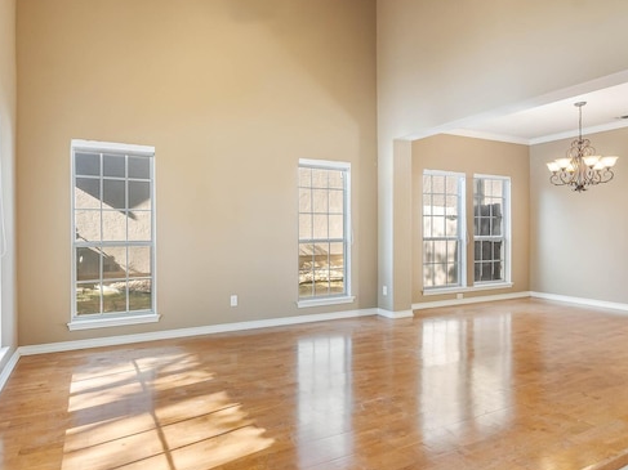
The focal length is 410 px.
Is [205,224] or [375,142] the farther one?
[375,142]

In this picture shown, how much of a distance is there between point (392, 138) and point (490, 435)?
4047mm

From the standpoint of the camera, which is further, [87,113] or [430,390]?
[87,113]

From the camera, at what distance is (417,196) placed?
265 inches

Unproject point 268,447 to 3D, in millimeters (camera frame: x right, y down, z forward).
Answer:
(-264, 1219, 2343)

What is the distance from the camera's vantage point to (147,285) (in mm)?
4528

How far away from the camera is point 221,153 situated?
191 inches

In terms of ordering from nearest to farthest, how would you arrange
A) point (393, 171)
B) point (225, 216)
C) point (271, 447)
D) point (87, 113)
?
point (271, 447)
point (87, 113)
point (225, 216)
point (393, 171)

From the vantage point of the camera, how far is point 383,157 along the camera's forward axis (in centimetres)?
594

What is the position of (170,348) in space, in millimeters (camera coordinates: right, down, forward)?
(-1510, 1191, 4207)

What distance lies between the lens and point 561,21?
149 inches

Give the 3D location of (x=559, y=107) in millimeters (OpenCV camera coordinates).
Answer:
(3285, -1727, 5898)

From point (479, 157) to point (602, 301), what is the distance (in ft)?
9.92

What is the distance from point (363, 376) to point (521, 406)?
3.83ft

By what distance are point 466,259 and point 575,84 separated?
400 centimetres

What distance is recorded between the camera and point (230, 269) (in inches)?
194

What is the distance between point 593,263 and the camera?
717 cm

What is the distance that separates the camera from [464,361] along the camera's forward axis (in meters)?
4.07

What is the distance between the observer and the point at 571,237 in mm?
7476

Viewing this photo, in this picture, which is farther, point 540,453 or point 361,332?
point 361,332

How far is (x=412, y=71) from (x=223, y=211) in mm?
2987

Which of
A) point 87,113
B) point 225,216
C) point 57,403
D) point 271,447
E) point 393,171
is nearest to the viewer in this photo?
point 271,447

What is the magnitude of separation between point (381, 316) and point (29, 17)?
5.44 metres
